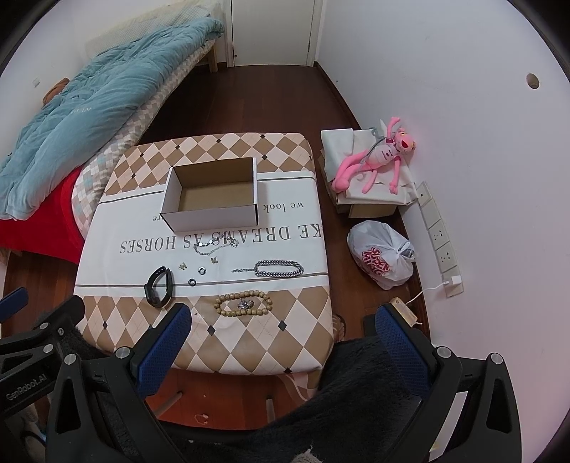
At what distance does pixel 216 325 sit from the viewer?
13.48 inches

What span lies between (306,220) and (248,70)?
218.3cm

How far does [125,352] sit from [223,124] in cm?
148.3

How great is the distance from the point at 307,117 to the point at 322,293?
1355 millimetres

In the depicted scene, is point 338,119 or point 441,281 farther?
point 338,119

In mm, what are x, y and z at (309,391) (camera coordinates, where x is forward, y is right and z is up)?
(356, 51, -293)

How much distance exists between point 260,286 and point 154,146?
51.8 centimetres

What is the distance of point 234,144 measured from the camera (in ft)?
1.745

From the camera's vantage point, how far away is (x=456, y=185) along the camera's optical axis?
540mm

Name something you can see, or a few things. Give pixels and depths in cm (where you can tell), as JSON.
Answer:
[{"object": "wooden bead bracelet", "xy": [243, 303]}, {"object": "black wristband", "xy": [159, 286], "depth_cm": 36.2}, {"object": "thin silver necklace", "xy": [216, 245]}, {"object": "thick silver chain", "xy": [278, 268]}, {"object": "white plastic bag", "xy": [383, 258], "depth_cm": 69.2}, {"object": "empty white cardboard box", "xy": [213, 195], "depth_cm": 45.3}]

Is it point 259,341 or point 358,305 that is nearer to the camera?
point 259,341

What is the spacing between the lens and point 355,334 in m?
0.761

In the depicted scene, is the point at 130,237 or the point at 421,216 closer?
the point at 130,237

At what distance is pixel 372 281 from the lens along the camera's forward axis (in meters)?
0.856

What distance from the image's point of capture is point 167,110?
1343 millimetres

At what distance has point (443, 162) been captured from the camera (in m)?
0.578

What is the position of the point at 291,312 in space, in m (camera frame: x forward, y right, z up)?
(0.361, 0.014, -0.119)

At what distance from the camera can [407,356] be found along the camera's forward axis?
7.1cm
